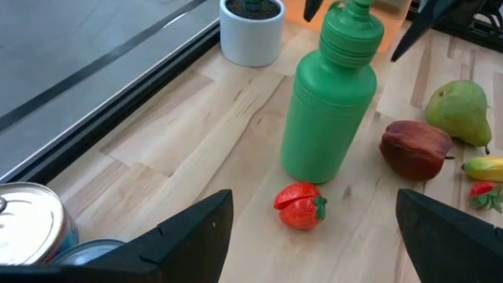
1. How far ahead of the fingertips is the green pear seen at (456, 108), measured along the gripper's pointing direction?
Ignoring sideways offset, the green pear seen at (456, 108) is ahead of the fingertips along the tool axis by 11.2 inches.
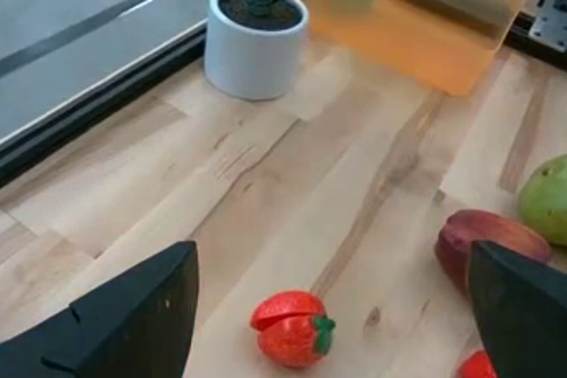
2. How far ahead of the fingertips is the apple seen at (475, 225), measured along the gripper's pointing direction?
Ignoring sideways offset, the apple seen at (475, 225) is ahead of the fingertips along the tool axis by 9.9 inches.
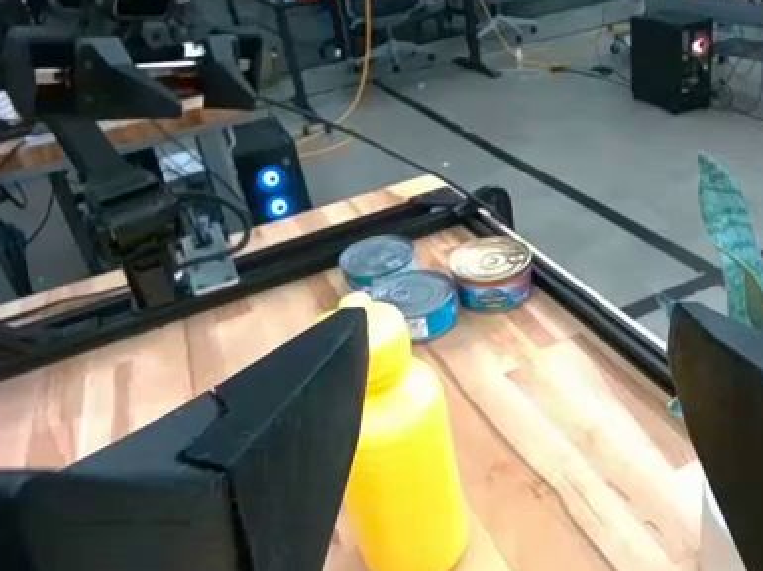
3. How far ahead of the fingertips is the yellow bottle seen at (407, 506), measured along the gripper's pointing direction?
Ignoring sideways offset, the yellow bottle seen at (407, 506) is ahead of the fingertips along the tool axis by 7.5 inches.
